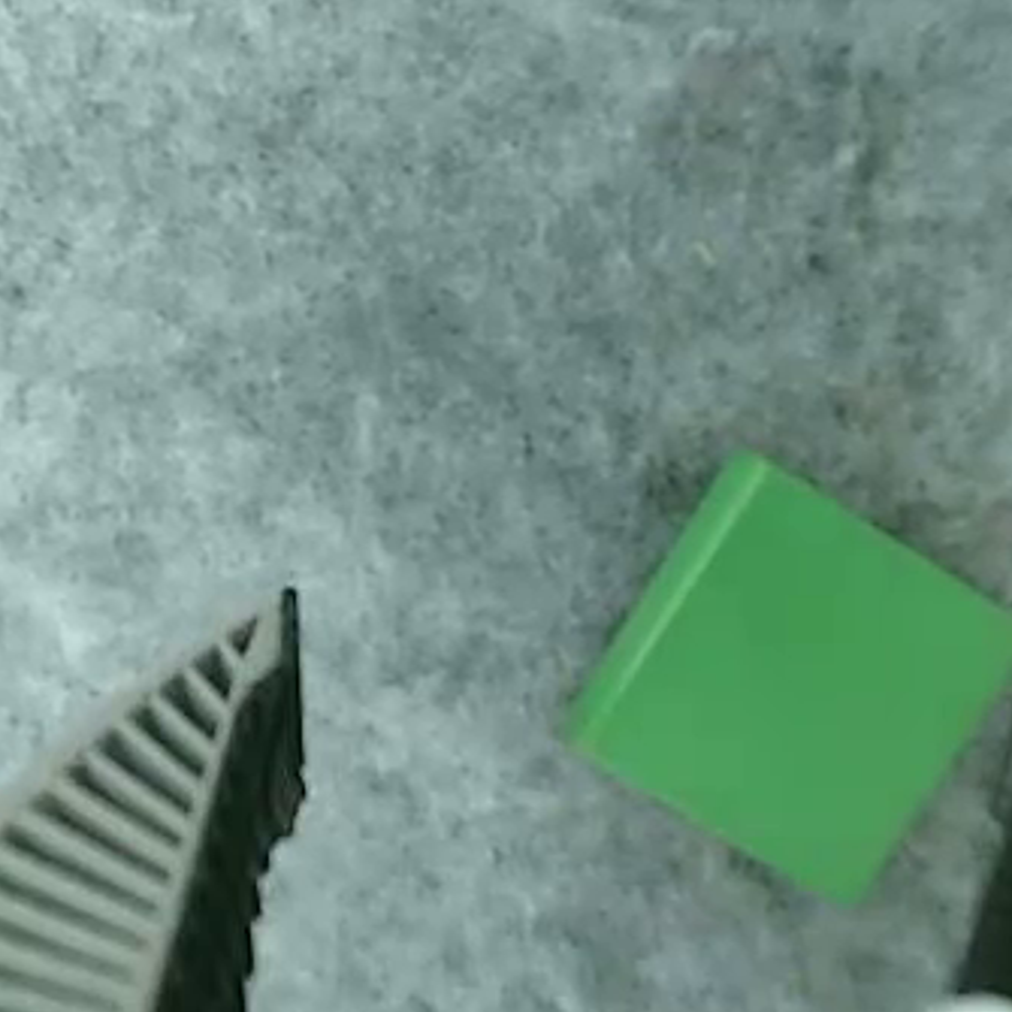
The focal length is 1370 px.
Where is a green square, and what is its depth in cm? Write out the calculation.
Pixel: (799, 681)
Endpoints: (647, 590), (947, 776)
Apparent size = sqrt((947 - 647)^2 + (776 - 590)^2) = 353 px
Real size: about 3.4 cm
Depth = focal length * real size / apparent size = 1370 * 3.4 / 353 = 13.2 cm
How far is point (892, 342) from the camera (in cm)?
13.3
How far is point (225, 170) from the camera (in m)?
0.128
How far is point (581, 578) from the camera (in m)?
0.135
